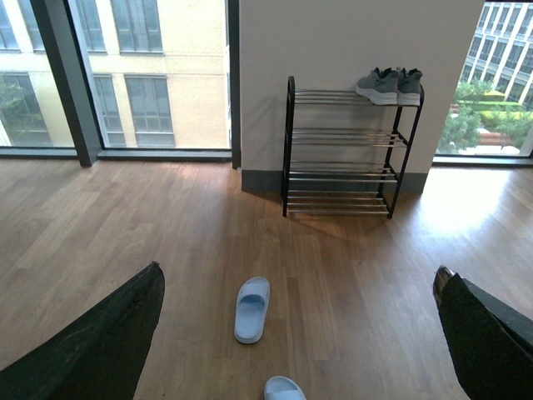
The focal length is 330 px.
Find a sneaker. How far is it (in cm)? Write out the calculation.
Position in the image: (376, 87)
Edge pixels: (376, 103), (377, 68)
Apparent size = sqrt((377 - 376)**2 + (103 - 68)**2) = 35 px
Real size ~ 13.3 cm
Depth = focal length * real size / apparent size = 330 * 13.3 / 35 = 125.4 cm
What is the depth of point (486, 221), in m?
1.305
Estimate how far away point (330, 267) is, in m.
1.084
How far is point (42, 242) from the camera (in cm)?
119.7
